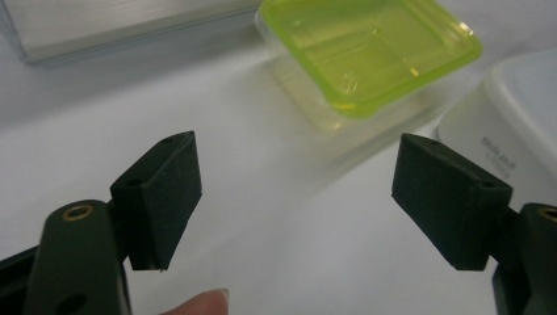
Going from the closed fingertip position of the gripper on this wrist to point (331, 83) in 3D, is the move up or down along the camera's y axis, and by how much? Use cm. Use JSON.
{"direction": "up", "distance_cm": 3.9}

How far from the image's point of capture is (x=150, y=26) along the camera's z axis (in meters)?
0.219

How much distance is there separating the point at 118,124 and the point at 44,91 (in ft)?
0.181

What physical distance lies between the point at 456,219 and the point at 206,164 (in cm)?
14.2

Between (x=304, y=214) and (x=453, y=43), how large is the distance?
17.9 cm

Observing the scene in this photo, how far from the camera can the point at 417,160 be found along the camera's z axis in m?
0.096

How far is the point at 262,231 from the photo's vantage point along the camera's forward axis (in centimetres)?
16.9

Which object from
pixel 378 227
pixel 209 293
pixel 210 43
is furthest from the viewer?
pixel 210 43

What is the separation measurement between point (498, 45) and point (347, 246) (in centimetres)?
30.4

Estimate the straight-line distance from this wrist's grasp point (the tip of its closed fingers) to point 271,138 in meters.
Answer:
0.095

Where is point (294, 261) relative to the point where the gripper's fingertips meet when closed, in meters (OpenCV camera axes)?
(0.005, 0.065, 0.057)

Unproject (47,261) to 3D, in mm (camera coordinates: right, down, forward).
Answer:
(-45, 20, 55)

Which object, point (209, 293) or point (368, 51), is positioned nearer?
point (209, 293)

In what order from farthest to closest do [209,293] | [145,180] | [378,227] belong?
1. [378,227]
2. [209,293]
3. [145,180]

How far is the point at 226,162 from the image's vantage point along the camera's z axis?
0.612ft

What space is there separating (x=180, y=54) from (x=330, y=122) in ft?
0.422

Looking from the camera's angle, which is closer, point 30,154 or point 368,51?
point 30,154

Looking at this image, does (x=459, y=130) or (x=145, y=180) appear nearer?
(x=145, y=180)

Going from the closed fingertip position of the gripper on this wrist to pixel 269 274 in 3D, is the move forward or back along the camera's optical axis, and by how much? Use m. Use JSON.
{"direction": "forward", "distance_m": 0.051}

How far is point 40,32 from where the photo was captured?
19.1cm

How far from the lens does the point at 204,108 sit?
0.204m

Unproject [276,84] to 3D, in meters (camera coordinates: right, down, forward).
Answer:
(-0.002, -0.058, 0.227)

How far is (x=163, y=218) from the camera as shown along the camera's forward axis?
0.263 ft

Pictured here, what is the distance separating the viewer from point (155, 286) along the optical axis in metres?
0.145

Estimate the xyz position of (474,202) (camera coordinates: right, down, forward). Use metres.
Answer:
(0.051, 0.012, 0.074)

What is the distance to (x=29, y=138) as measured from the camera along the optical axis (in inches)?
6.68

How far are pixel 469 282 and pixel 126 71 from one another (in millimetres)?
272
